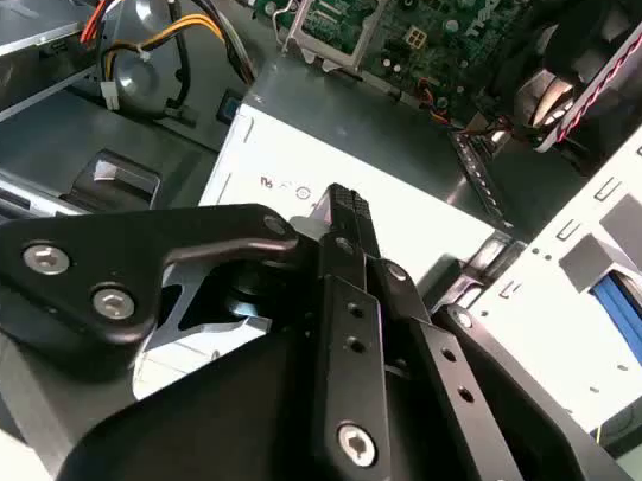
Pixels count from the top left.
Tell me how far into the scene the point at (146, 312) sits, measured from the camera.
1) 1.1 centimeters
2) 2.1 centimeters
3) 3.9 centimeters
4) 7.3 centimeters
4
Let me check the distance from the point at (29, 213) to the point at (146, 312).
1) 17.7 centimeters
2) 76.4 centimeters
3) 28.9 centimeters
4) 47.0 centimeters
1
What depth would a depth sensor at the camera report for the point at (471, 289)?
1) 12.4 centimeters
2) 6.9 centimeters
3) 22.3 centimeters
3
